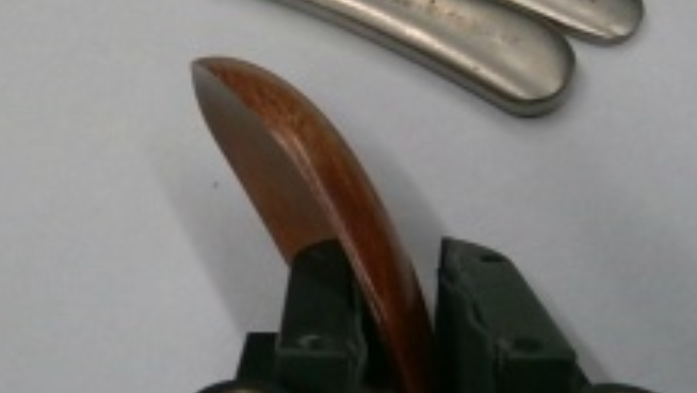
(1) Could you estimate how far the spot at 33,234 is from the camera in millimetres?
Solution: 124 mm
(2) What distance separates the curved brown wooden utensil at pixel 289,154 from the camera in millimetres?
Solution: 88 mm
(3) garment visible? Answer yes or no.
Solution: no
